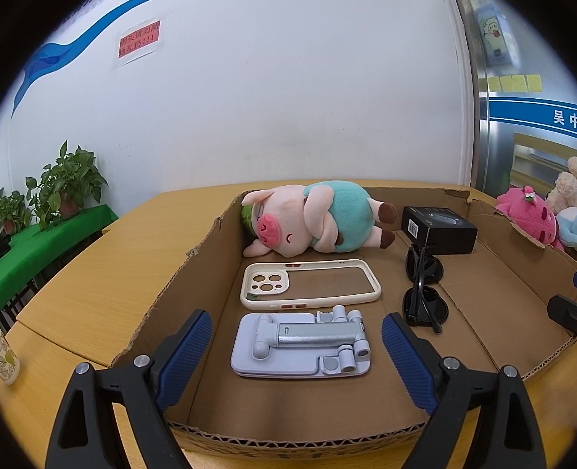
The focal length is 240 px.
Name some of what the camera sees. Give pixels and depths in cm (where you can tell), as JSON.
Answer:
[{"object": "grey folded phone stand", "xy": [301, 345], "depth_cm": 16.1}, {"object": "black box", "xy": [440, 229], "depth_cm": 27.8}, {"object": "shallow cardboard tray", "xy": [497, 311]}, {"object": "pig plush", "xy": [314, 219], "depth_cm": 27.6}, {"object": "cream phone case", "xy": [310, 284], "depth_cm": 25.5}, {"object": "pink plush", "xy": [527, 216]}]

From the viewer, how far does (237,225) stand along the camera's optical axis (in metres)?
0.305

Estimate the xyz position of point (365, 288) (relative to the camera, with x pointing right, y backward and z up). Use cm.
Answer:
(8.3, -23.9, -5.8)

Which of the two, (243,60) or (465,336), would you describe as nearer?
(465,336)

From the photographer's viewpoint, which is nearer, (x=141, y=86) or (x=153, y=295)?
(x=153, y=295)

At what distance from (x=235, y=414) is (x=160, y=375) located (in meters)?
0.099

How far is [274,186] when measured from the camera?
2.457 ft

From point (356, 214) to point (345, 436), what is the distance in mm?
236

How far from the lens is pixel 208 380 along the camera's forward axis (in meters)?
0.149

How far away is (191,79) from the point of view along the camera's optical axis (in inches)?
26.90

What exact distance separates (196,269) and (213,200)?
19.62 inches

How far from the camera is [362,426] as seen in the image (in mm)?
109

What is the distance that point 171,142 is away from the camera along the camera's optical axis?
78.4cm

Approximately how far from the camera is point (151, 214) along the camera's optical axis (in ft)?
1.915

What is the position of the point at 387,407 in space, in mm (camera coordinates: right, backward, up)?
(68, -118, -119)

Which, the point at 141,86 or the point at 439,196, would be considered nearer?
the point at 439,196

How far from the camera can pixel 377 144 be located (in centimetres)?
77.8

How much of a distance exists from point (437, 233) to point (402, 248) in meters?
0.061
